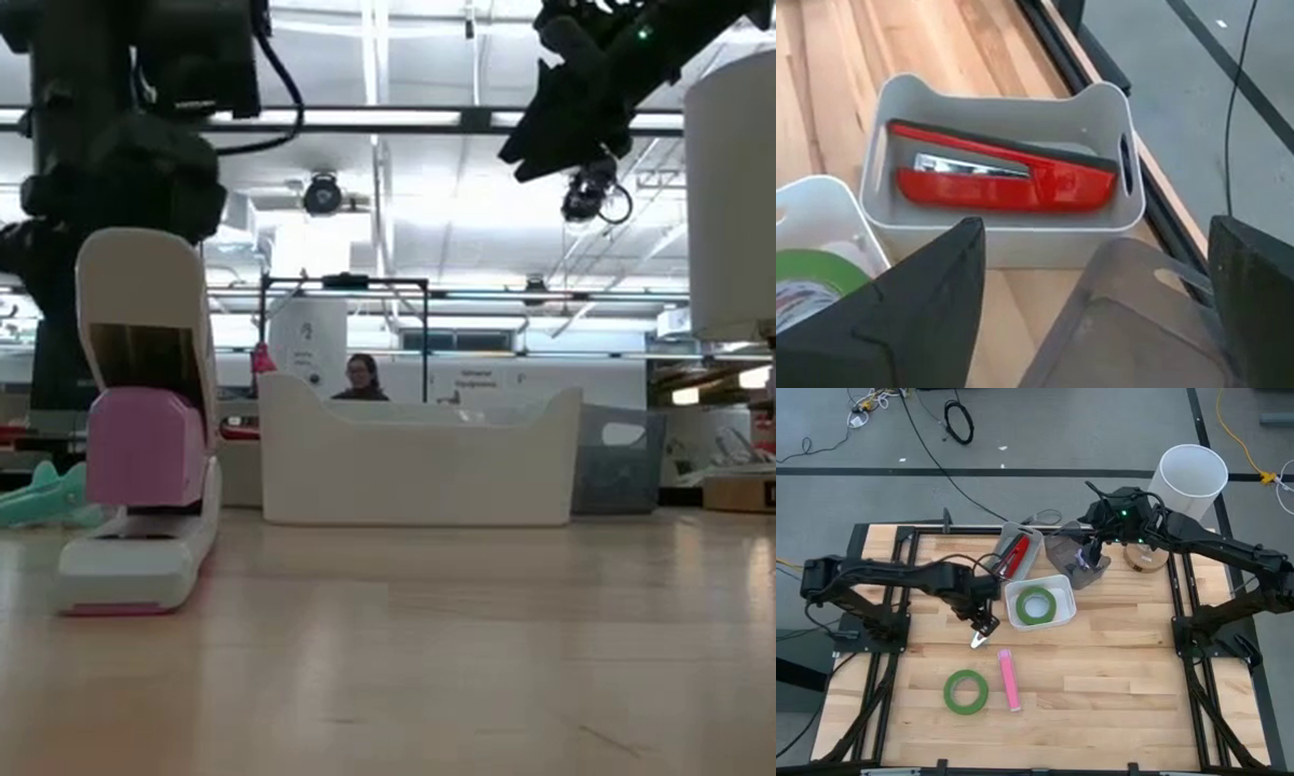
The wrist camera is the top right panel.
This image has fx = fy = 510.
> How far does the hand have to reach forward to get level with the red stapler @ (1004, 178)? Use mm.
274
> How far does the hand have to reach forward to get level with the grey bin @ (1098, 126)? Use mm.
324
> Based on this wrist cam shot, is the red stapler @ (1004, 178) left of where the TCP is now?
yes
